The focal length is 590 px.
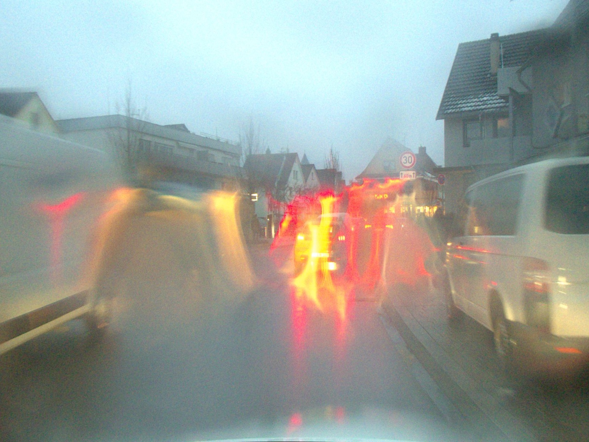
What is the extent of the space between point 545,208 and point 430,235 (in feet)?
51.1

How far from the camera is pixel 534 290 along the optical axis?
5096 millimetres

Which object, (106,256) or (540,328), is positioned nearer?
(540,328)

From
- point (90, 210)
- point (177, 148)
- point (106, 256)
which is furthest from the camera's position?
point (177, 148)

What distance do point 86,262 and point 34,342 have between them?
142 cm

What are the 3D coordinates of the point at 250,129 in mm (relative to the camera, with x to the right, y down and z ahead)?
(-2563, -5035, 34197)

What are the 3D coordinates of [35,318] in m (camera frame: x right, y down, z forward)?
(-2.55, 0.91, 5.81)

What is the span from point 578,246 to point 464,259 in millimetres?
2873

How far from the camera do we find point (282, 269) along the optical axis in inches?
687

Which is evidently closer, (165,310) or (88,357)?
(88,357)

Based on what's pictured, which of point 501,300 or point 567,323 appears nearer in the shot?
point 567,323

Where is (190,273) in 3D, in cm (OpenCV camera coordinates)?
(-408, 197, 2318)

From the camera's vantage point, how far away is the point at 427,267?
2034 centimetres

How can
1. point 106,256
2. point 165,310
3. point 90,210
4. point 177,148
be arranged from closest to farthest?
1. point 90,210
2. point 106,256
3. point 165,310
4. point 177,148

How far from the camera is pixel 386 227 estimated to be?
1288 inches

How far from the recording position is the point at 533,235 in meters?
5.13

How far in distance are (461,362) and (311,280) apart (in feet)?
36.5

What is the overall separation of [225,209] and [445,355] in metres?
32.3

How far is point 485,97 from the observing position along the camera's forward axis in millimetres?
32274

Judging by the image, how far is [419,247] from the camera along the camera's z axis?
19.7m

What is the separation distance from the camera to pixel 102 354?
269 inches

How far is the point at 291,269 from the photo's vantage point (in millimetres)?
17502

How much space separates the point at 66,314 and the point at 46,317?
0.80m
